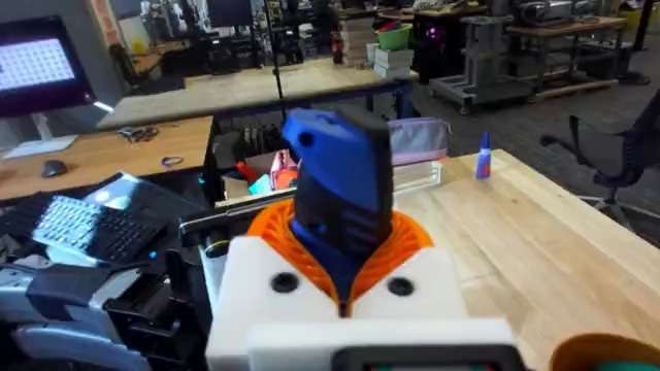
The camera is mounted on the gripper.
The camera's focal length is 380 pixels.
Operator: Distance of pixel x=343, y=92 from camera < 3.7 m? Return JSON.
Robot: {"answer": true}
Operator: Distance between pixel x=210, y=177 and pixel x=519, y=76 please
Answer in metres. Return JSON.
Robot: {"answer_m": 4.310}
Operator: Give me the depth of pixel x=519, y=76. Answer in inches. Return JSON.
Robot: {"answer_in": 182.2}
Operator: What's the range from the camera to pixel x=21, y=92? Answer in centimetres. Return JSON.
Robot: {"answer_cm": 168.2}
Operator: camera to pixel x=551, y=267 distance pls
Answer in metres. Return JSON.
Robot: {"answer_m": 0.644}
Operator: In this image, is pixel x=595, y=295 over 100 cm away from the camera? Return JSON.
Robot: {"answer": false}
